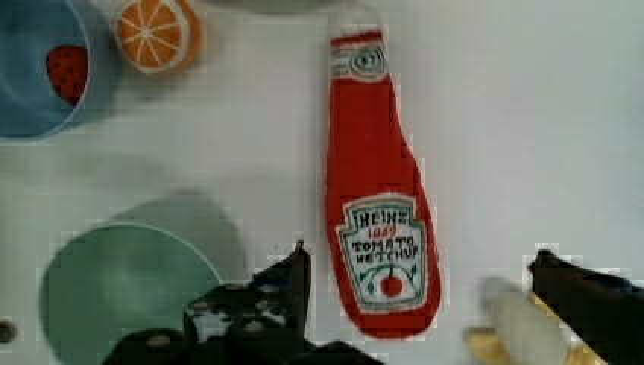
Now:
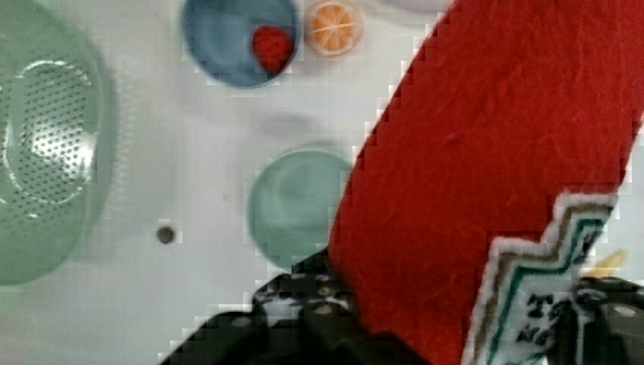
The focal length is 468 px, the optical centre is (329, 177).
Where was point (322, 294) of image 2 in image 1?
on the gripper
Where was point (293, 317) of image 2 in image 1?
on the gripper
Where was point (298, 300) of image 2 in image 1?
on the gripper
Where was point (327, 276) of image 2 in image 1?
on the gripper
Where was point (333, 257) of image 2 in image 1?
on the gripper
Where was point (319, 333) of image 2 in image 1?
on the gripper
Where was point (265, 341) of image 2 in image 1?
on the gripper
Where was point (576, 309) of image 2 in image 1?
on the gripper
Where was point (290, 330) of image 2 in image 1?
on the gripper
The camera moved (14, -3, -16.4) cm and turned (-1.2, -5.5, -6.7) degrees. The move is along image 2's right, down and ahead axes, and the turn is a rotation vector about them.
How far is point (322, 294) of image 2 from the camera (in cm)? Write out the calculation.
Same point in image 1: it moves with the camera, so can't triangulate
Depth by eye ≈ 11.8 cm
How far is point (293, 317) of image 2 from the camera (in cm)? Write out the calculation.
Same point in image 1: it moves with the camera, so can't triangulate
Depth by eye ≈ 10.9 cm
